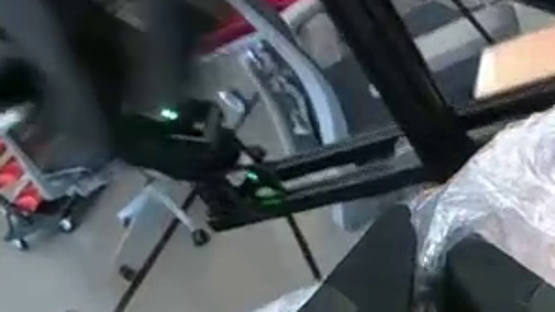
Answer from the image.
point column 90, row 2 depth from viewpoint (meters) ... 0.212
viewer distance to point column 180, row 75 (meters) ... 0.199
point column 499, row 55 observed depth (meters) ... 0.571
